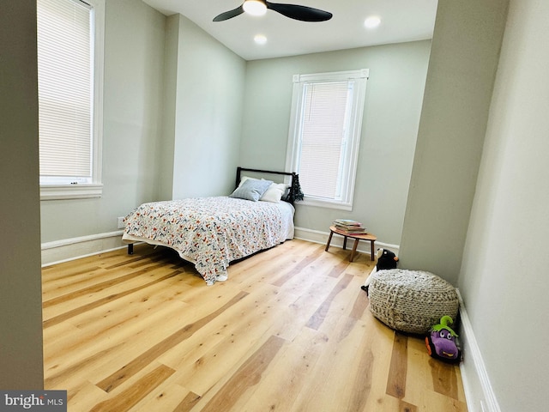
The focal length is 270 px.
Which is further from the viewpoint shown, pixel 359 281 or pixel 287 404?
pixel 359 281

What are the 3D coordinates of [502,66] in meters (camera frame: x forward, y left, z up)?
(1.79, -1.50, 0.92)

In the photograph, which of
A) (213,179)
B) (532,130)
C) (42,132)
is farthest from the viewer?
(213,179)

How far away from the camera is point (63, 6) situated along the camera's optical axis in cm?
244

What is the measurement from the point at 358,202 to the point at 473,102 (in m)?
2.02

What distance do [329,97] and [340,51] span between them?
62 cm

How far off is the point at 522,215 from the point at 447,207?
1032mm

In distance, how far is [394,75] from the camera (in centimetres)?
353

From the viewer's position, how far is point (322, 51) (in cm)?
394

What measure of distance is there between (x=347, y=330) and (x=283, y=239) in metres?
2.14

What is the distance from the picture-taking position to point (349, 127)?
3.87m

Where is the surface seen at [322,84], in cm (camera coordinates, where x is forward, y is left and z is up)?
(400, -71, 179)

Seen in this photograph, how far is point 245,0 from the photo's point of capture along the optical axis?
2.23 meters

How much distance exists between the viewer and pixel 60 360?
139 centimetres

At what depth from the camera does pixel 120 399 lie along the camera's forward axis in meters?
1.19

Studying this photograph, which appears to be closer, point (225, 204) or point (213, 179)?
point (225, 204)

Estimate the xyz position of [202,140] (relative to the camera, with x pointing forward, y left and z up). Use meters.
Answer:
(3.89, 1.04, 0.94)

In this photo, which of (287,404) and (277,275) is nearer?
(287,404)

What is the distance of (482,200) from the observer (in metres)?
1.78

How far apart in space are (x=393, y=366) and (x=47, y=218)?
305 cm

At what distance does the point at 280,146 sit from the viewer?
14.3 feet

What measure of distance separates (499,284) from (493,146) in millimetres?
947

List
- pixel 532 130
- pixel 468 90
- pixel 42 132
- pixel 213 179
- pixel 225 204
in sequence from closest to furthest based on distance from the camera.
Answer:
pixel 532 130 < pixel 468 90 < pixel 42 132 < pixel 225 204 < pixel 213 179
